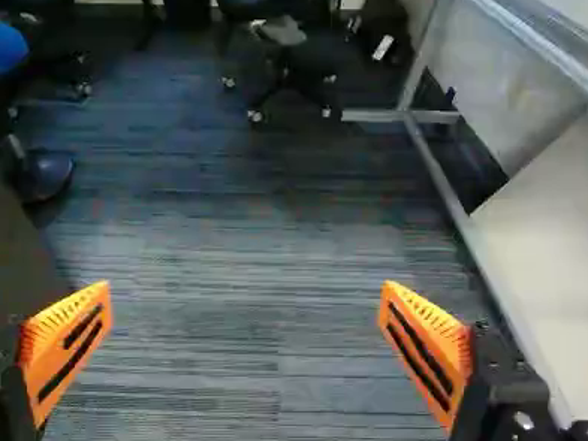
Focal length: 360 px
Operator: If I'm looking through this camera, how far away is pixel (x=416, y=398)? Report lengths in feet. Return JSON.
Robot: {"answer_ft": 3.2}
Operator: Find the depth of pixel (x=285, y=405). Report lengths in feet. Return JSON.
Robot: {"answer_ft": 3.0}
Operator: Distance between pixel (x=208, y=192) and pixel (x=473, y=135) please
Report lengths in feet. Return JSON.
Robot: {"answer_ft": 3.9}
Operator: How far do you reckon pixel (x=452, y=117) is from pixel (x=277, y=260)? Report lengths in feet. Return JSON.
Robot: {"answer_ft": 3.7}
